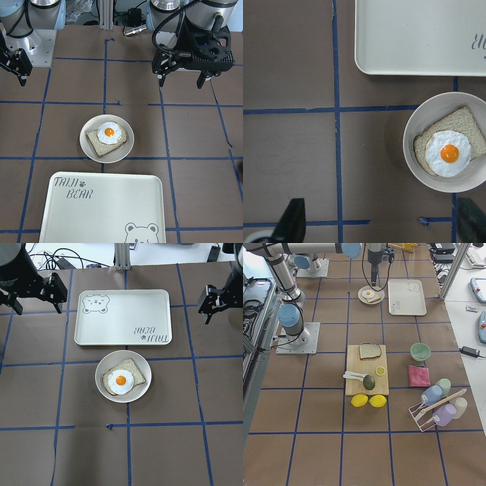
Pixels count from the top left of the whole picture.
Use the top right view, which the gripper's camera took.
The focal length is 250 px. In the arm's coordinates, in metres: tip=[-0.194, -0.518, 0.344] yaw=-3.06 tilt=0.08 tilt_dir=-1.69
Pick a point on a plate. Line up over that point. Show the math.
Plate: at (478, 177)
Spot straight below the gripper: (364, 137)
Offset right in the image ~ 0.225 m
Offset up in the image ~ -0.084 m
Image right, in the arm's axes = (cos(yaw), sin(yaw)) = (cos(-3.06), sin(-3.06)) = (-0.997, -0.082)
Image up, in the arm's axes = (-sin(yaw), cos(yaw)) = (0.082, -0.997)
Move = offset right * image right + offset up * image up = 0.225 * (-0.997, -0.082) + (-0.084) * (0.082, -0.997) = (-0.231, 0.065) m
New position = tip + move = (-0.194, -0.518) + (-0.231, 0.065) = (-0.425, -0.453) m
Distance to move = sqrt((-0.231)**2 + 0.065**2) = 0.240 m
Lined up to begin with (within 0.02 m)? 0.240 >= 0.02, so no
